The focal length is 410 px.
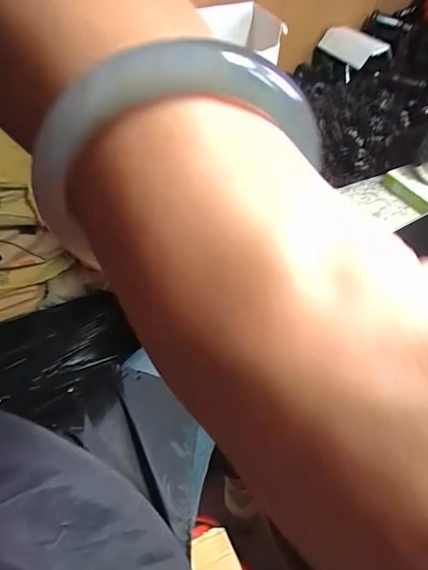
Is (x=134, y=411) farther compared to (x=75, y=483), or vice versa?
(x=134, y=411)

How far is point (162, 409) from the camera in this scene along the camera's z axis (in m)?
0.451

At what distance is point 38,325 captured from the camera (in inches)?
49.63

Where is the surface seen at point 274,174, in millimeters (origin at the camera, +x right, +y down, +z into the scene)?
(13, -24, 87)

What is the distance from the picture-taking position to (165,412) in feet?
1.471

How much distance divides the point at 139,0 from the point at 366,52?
561 mm

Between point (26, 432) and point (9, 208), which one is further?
point (9, 208)

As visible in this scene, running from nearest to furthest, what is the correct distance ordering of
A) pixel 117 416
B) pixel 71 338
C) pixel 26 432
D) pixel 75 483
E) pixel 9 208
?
pixel 26 432
pixel 75 483
pixel 117 416
pixel 9 208
pixel 71 338

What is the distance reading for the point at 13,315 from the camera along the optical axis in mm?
1346

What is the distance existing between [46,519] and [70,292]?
1197mm

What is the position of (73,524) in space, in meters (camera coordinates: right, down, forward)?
(-0.083, 0.141, 0.239)

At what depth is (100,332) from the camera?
3.919ft

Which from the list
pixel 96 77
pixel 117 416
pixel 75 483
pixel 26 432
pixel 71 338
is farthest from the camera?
pixel 71 338

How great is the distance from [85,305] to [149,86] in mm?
1277

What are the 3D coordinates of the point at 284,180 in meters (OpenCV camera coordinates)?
(0.015, -0.022, 0.087)

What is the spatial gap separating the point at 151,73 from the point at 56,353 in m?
1.199

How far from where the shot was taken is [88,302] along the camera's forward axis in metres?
1.294

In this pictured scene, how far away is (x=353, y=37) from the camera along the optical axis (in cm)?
57.1

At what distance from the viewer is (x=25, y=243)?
1.205 metres

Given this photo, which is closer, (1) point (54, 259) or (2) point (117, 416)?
(2) point (117, 416)

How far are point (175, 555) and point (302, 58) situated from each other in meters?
0.647

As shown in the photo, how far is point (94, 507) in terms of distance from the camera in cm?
25.1

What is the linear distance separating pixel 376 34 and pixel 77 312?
41.36 inches
